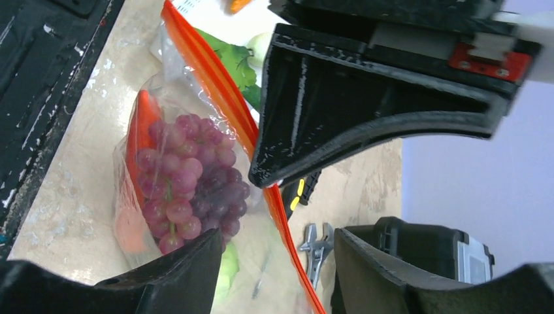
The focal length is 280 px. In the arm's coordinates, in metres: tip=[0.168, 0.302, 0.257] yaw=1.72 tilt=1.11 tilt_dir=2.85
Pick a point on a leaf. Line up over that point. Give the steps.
Leaf: pixel (235, 55)
Where the gripper would land: (139, 225)
Offset right in the picture ~ 0.094 m
Offset up in the picture ~ 0.235 m
Picture right, in the arm's axes = (cos(yaw), sin(yaw)) = (cos(1.72), sin(1.72)) = (-0.149, 0.989)
Picture up, in the arm's axes = (-sin(yaw), cos(yaw)) = (-0.989, -0.149)
Move = offset right * picture right + offset up * picture up = 0.094 * (-0.149, 0.989) + 0.235 * (-0.989, -0.149) = (-0.246, 0.058) m
New position = tip + move = (0.168, 0.302) + (-0.246, 0.058) = (-0.078, 0.360) m
Distance to move = sqrt((-0.246)**2 + 0.058**2) = 0.253 m
Already lined up (within 0.02 m)? 0.253 >= 0.02, so no
